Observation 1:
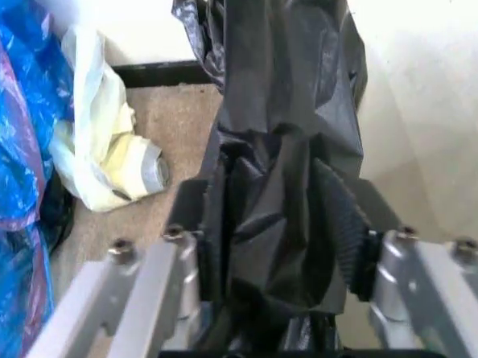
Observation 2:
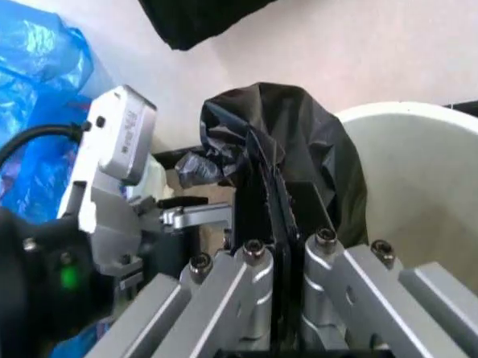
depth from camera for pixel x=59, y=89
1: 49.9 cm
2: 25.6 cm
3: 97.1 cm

1

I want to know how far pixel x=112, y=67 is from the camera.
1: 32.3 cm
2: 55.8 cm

2

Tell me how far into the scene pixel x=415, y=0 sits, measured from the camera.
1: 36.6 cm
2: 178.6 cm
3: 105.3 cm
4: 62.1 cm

1

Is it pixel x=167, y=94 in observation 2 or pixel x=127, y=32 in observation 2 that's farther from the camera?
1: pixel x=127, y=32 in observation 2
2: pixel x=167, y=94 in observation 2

2

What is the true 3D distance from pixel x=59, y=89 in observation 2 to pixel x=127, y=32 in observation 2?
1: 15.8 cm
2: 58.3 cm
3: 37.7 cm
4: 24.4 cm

1

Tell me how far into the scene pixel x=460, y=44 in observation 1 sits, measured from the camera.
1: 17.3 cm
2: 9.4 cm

1

